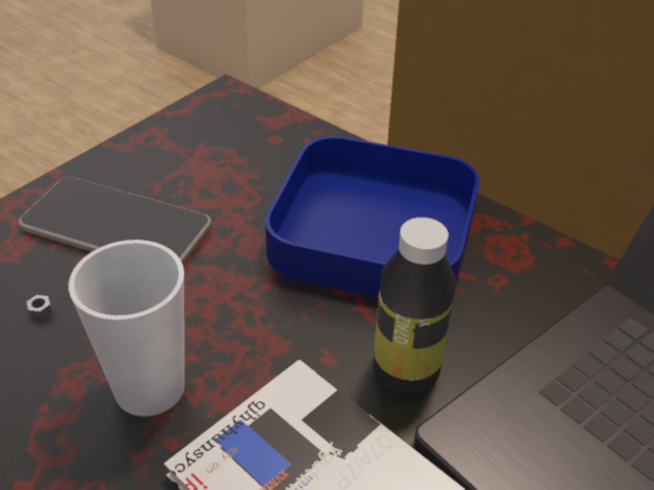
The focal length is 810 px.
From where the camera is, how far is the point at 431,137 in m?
1.243

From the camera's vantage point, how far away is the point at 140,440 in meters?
0.550

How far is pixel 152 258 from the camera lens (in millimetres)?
537

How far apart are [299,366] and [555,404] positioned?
0.180 m

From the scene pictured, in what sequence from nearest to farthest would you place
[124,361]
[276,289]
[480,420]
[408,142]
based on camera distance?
[124,361] → [480,420] → [276,289] → [408,142]

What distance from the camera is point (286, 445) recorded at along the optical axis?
53.2cm

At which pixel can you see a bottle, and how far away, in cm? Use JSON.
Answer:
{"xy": [414, 308], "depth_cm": 52.4}

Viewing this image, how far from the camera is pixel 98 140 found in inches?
76.90

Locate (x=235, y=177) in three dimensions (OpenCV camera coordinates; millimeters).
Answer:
(-86, -64, 767)

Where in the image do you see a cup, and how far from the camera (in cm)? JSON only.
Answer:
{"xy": [140, 338], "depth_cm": 49.9}

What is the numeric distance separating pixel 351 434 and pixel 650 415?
20.7cm

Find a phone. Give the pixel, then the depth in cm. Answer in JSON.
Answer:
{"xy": [111, 218], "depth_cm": 70.6}

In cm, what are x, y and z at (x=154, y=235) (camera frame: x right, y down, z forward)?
(-14.7, -0.8, 69.2)

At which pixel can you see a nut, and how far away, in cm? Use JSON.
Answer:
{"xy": [38, 302], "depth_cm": 63.7}

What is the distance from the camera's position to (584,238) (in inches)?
45.53

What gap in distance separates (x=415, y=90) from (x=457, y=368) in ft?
2.280

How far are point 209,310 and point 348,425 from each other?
159 mm

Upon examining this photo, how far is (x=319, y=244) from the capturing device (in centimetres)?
69.4

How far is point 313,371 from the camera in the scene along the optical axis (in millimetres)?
580

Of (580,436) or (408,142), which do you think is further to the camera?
(408,142)

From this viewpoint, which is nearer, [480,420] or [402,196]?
[480,420]
